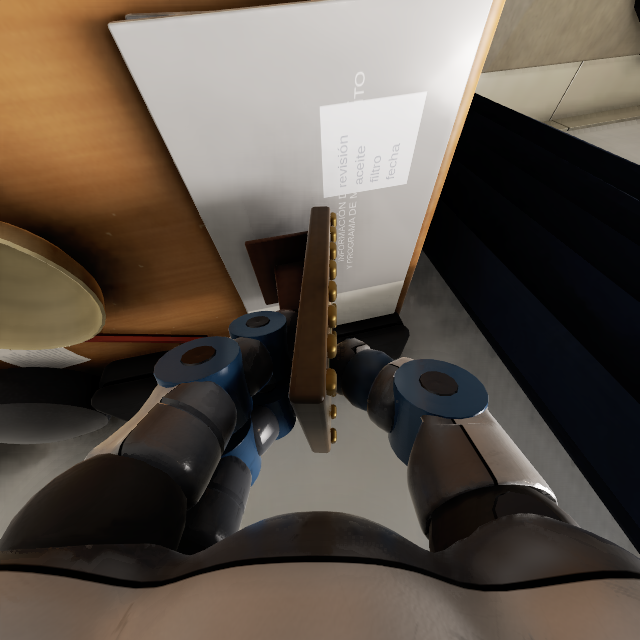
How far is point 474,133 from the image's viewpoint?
0.42 meters

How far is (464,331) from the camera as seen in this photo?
0.34 m

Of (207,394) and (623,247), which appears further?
(623,247)

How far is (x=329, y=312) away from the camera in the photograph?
0.269 feet

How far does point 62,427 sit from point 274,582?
311 mm

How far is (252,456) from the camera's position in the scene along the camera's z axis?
87 mm

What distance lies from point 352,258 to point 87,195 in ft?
0.52

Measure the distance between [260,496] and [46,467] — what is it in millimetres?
245

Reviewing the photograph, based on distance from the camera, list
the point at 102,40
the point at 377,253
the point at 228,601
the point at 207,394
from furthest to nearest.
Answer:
the point at 377,253 → the point at 102,40 → the point at 207,394 → the point at 228,601

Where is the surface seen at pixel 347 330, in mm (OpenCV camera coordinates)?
(29, 11, 257)

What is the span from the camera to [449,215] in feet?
0.85

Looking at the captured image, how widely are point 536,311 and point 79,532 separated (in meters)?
0.25

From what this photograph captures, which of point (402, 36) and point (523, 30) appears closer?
point (402, 36)

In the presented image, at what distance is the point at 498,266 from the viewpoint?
0.21 metres

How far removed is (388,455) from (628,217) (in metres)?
0.35

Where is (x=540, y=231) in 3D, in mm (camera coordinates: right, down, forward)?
(212, -85, 236)

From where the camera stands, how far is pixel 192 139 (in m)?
0.11

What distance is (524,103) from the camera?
658 mm

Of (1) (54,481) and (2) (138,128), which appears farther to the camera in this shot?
(2) (138,128)

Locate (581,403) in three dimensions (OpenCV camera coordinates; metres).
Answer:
(0.173, 0.055, 0.162)

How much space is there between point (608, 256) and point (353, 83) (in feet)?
0.95

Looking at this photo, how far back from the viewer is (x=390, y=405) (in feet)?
0.26

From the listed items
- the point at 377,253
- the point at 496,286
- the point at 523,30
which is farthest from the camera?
the point at 523,30
